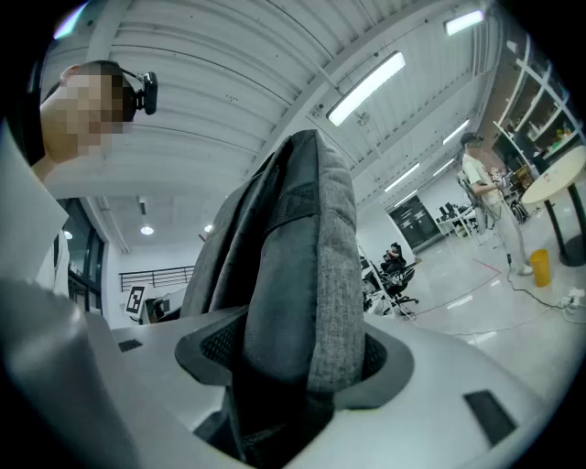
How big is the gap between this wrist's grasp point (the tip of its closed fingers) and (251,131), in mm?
1733

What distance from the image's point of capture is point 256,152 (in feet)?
5.09

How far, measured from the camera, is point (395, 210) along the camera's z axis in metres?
4.56

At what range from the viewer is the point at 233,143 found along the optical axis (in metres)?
1.32

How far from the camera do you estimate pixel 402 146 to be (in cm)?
212.3

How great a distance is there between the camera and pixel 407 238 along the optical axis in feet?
14.37

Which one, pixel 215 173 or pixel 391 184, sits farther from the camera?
pixel 391 184

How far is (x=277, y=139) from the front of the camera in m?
1.35

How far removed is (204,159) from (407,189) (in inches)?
223.72

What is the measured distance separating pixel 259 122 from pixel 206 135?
0.57 metres

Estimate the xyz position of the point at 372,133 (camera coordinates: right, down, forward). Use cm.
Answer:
(127.3, -165.9, 178.6)

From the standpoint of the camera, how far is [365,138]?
1.88m

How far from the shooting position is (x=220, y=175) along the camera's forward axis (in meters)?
1.61

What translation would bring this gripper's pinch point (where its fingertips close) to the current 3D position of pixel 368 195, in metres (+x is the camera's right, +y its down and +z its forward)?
(2.187, -1.206, 3.596)

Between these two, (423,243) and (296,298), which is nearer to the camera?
(296,298)

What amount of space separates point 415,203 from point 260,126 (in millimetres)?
5528

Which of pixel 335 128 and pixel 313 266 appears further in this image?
pixel 335 128

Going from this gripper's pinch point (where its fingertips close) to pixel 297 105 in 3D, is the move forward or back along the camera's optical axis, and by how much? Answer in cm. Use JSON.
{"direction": "forward", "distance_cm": 100.1}

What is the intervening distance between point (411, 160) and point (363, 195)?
5.416 ft

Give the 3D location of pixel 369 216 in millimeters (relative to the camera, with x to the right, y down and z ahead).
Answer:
(2730, -660, 4647)

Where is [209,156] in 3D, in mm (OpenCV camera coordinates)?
(-967, -896, 1309)

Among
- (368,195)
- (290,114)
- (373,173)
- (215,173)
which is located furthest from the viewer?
(368,195)

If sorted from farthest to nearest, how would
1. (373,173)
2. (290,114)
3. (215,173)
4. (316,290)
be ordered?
(373,173), (215,173), (290,114), (316,290)

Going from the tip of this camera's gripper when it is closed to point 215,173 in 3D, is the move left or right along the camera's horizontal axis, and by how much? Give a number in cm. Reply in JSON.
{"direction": "left", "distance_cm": 99.6}

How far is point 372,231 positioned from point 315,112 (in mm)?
4403

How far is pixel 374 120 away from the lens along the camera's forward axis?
5.097 feet

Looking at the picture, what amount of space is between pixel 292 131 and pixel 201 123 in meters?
0.94
